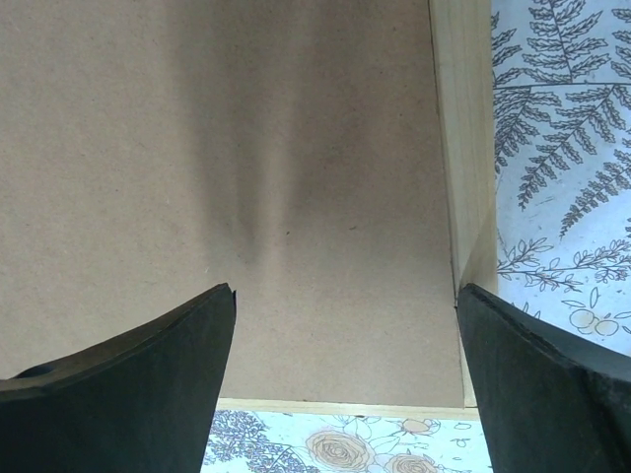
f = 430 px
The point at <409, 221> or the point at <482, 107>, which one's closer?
The point at <482, 107>.
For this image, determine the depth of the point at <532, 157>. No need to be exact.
Around 0.13 m.
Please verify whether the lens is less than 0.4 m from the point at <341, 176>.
Yes.
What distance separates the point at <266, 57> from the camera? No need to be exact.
Around 0.14 m.
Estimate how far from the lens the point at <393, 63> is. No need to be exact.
Around 0.13 m.
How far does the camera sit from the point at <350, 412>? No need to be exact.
Around 0.21 m.
